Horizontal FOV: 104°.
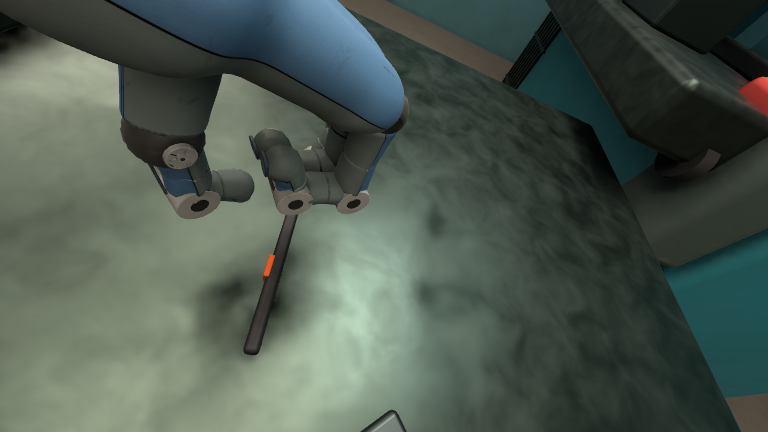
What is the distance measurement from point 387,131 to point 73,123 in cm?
37.6

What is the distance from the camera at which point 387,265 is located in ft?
1.176

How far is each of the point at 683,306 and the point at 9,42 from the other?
1.389 m

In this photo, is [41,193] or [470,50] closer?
[41,193]

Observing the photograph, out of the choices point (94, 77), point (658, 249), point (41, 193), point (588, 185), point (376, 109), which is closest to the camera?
point (376, 109)

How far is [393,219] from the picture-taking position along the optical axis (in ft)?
1.326

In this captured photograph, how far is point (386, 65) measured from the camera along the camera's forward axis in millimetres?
147

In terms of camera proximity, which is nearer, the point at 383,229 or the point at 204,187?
the point at 204,187

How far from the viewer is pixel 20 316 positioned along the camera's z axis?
22.4 centimetres

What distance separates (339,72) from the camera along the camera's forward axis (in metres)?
0.122

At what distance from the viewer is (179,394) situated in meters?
0.228

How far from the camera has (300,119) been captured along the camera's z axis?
1.505 ft

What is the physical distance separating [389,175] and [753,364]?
53.69 inches

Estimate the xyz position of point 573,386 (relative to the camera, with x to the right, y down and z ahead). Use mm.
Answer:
(218, 196, 348)

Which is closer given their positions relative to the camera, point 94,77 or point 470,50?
point 94,77

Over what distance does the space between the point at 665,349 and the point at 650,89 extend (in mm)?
474

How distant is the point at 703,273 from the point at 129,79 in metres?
1.056

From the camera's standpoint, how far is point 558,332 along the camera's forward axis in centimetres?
38.7

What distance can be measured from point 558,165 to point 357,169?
613 millimetres

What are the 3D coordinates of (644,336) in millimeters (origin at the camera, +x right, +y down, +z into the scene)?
(376, 174, 436)

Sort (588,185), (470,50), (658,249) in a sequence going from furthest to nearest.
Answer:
(470,50) → (658,249) → (588,185)

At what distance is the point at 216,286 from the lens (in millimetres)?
281

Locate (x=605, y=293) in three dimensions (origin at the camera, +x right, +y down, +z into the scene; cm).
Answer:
(33.9, 11.9, 46.2)
